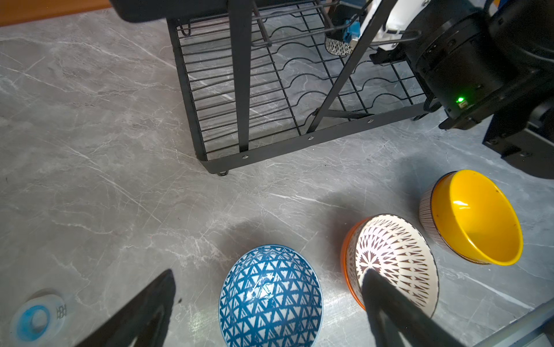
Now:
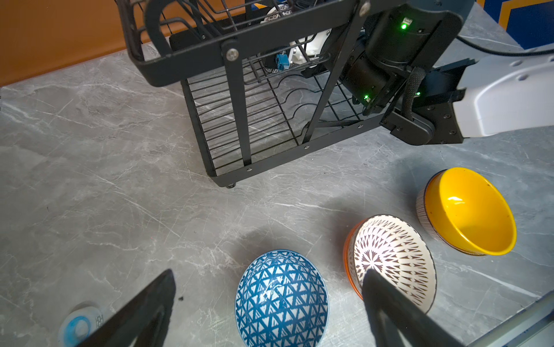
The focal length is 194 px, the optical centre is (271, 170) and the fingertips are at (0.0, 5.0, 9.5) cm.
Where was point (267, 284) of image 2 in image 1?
[255, 281]
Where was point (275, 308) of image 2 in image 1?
[262, 308]
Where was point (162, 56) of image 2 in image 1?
out of view
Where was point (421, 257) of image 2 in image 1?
[423, 262]
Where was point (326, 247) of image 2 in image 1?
[322, 244]
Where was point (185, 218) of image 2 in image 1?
[169, 202]
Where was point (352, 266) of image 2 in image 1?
[352, 268]
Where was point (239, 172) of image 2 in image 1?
[233, 158]
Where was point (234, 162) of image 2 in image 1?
[229, 147]
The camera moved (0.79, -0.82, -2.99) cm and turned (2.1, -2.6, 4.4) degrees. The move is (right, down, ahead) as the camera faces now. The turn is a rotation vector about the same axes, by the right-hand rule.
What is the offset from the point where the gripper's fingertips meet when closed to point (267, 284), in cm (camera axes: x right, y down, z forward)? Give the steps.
Same point in image 1: (255, 281)
Lens distortion: small
With the camera's turn undone = (255, 281) rotated by (-2.1, 2.6, -4.4) degrees = (273, 291)
Parallax in y = 291 - 284 = 7 px, too small to triangulate
Depth by eye ≈ 28.4 cm
Right of the camera ≈ -0.6 cm
Down from the camera ≈ 15.7 cm
Offset = (right, down, depth) - fingertips = (-0.6, 15.7, 28.4) - (0.0, 5.0, 9.5) = (-0.6, 10.7, 18.9) cm
Would closing now pinch that exact spot? no
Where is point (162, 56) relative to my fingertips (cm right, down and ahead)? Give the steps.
Same point in image 1: out of view, so can't triangulate
Depth by eye ≈ 10.9 cm
Right of the camera ≈ -6.1 cm
Down from the camera ≈ -6.0 cm
Offset = (right, down, depth) - fingertips = (-6.1, -6.0, 10.9) - (0.0, 5.0, 9.5) = (-6.1, -11.0, 1.4) cm
Would closing now pinch that exact spot? no
